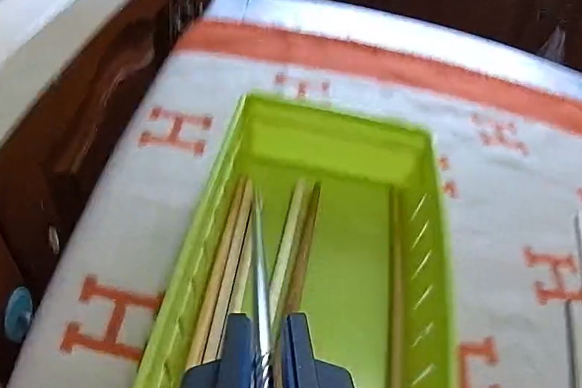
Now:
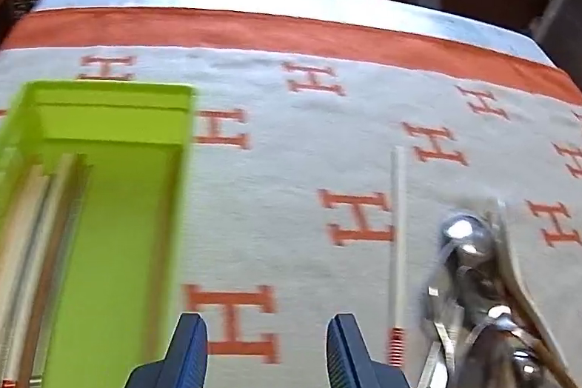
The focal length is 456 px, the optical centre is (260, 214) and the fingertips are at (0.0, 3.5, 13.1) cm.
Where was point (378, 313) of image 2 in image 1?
[579, 372]
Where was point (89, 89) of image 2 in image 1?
[308, 113]
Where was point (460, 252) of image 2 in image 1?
out of view
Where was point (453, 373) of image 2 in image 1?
out of view
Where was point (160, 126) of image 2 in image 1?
[383, 164]
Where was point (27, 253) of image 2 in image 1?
[252, 281]
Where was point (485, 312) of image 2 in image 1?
out of view
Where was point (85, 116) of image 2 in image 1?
[300, 139]
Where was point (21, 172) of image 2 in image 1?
[234, 188]
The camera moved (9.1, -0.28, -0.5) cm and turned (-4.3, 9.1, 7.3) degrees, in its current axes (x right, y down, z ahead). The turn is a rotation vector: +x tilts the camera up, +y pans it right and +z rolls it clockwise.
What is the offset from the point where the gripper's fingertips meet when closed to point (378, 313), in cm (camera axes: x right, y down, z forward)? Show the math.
In image 1: (579, 372)
Lens distortion: too large to triangulate
Depth ≈ 24.3 cm
Right of the camera ≈ 6.5 cm
Down from the camera ≈ 5.5 cm
Offset = (right, down, depth) − fingertips = (6.5, 5.5, 24.3) − (0.0, 3.5, 13.1) = (6.5, 2.0, 11.2) cm
Is that point where the fingertips would close? no
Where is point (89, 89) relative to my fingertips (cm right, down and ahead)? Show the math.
In image 1: (308, 113)
Lens distortion: too large to triangulate
Depth ≈ 26.7 cm
Right of the camera ≈ -10.8 cm
Down from the camera ≈ -7.9 cm
Offset = (right, down, depth) − fingertips = (-10.8, -7.9, 26.7) − (0.0, 3.5, 13.1) = (-10.8, -11.4, 13.6) cm
Is that point where the fingertips would close? no
